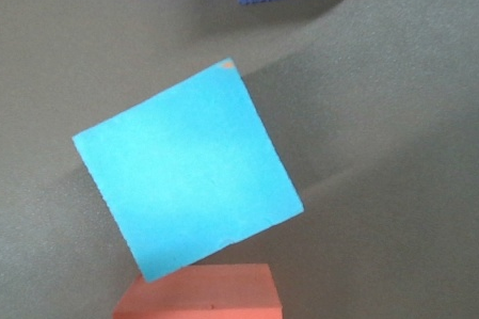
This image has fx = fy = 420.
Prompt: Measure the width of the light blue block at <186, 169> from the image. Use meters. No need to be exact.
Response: 0.06 meters

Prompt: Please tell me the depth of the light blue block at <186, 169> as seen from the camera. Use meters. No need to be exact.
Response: 0.14 meters

